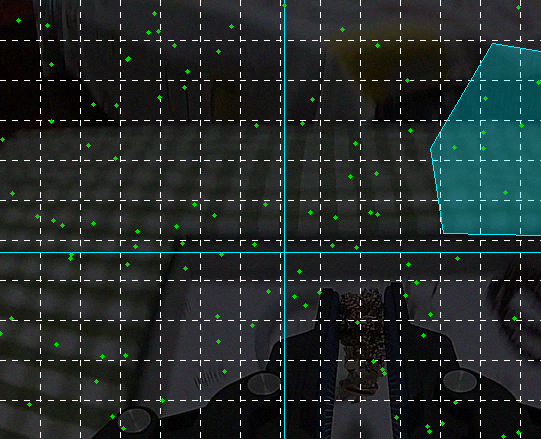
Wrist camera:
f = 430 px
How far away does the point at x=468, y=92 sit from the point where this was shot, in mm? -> Approximately 618 mm.
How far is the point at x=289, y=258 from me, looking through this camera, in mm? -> Approximately 253 mm.
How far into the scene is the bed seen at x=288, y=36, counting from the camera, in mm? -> Approximately 506 mm.
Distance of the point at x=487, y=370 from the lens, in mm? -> Approximately 195 mm.
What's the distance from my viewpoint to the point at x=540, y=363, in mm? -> Approximately 192 mm.
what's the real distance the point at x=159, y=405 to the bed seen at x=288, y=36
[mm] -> Approximately 456 mm.
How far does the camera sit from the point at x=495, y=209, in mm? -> Approximately 293 mm.
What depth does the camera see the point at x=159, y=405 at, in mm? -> Approximately 189 mm.
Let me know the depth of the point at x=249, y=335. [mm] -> Approximately 230 mm.
